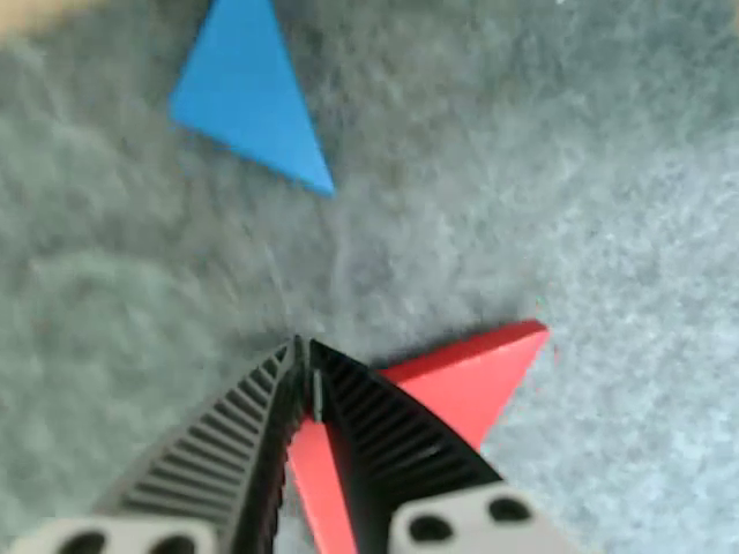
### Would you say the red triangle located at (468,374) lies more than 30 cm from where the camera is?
no

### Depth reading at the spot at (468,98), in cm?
11.4

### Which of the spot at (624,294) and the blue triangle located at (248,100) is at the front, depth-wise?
blue triangle located at (248,100)

